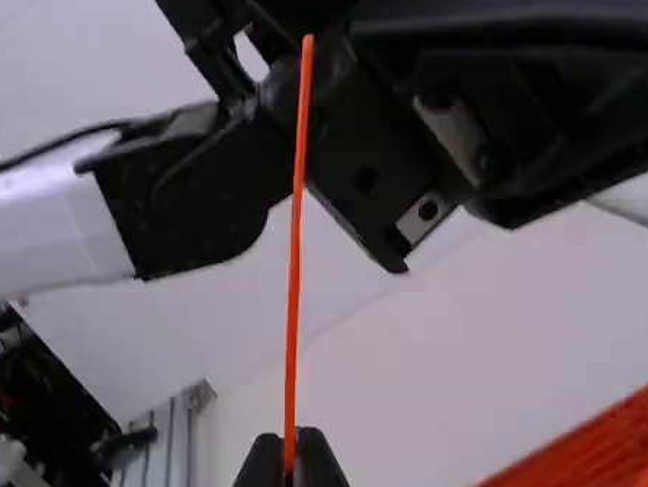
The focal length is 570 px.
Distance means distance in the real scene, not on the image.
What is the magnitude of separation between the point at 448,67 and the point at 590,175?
0.120 feet

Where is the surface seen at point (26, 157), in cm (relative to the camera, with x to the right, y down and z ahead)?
(-14.2, -4.1, 26.4)

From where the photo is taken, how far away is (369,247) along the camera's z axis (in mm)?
156

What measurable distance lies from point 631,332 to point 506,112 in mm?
560

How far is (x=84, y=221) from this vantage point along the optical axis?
22.8 cm

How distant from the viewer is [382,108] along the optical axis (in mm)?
136

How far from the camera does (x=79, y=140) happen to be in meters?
0.265

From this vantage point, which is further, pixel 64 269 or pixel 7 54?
pixel 7 54

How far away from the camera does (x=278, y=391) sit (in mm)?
823

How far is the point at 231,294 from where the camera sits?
849mm

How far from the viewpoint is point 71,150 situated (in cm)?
25.0

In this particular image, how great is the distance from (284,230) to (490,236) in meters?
0.313

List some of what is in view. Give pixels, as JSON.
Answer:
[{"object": "thin strap", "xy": [295, 231]}]

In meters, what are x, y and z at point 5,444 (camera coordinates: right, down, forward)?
(-0.624, 0.393, 1.063)

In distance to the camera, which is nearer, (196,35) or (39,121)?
(196,35)

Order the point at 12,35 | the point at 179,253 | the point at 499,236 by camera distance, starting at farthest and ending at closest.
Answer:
the point at 499,236, the point at 12,35, the point at 179,253

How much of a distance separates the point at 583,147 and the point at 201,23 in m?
0.145

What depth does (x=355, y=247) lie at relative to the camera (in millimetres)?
863
